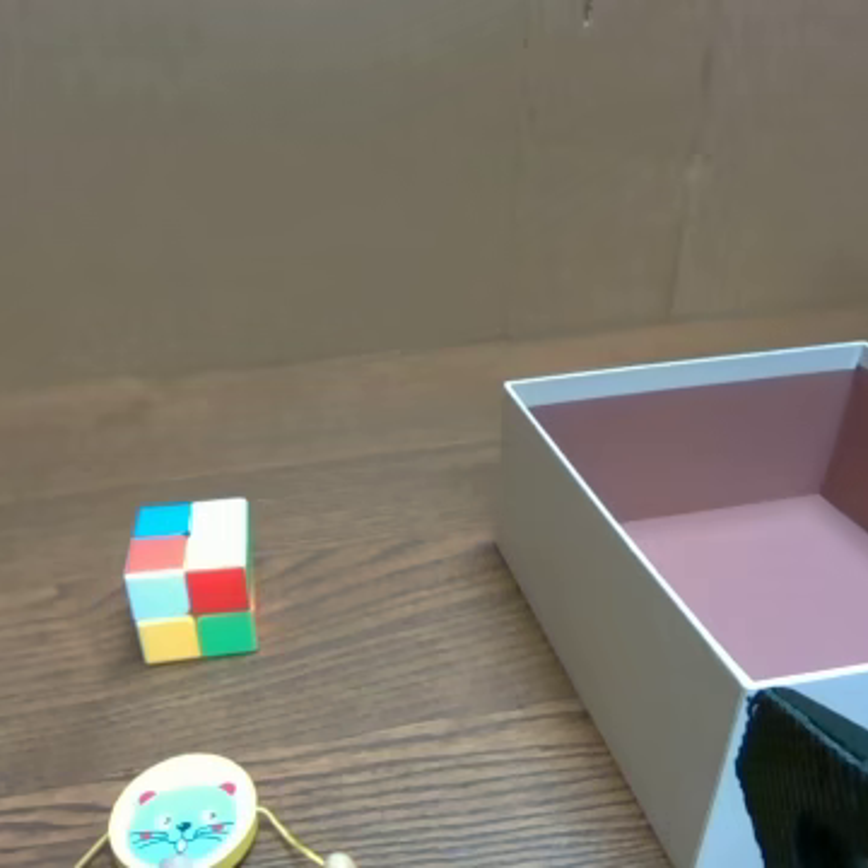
[request] To center the gripper on the box seen at column 787, row 522, go left or right?
[reply] right
[request] Am I to the right of the cube seen at column 186, row 555, meaning I should slide left? Answer yes or no.
[reply] yes
